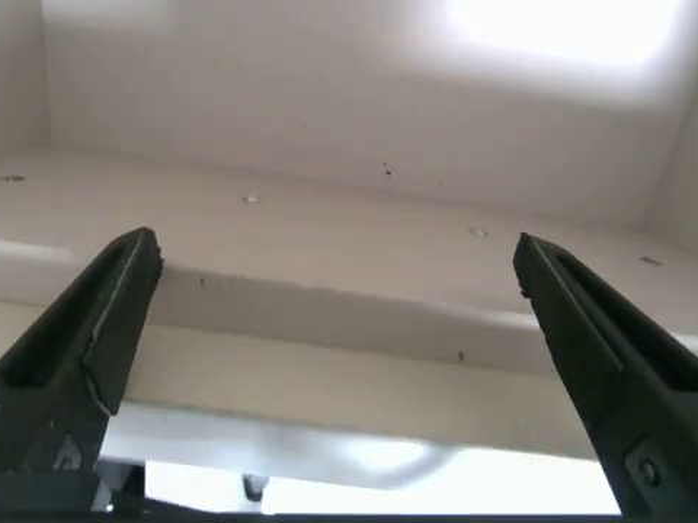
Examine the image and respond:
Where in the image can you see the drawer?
(322, 204)

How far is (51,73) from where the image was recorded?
239 mm

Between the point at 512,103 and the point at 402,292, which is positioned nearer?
the point at 402,292

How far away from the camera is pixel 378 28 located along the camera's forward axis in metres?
0.26

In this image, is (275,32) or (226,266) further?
(275,32)

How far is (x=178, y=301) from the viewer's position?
13.5 centimetres

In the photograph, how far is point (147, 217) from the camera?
0.17m

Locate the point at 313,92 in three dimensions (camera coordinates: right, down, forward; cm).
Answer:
(-2.1, -9.6, 26.7)

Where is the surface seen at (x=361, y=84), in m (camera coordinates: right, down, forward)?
(0.006, -0.100, 0.270)

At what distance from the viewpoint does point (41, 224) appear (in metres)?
0.15

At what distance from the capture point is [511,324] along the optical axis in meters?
0.14

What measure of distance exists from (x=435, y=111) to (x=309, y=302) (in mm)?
180

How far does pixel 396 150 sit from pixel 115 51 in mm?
164

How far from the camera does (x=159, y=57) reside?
0.25 metres

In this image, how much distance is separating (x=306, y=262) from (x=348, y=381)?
42mm

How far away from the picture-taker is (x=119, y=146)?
0.858ft

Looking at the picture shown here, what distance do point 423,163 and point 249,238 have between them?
14.2 cm
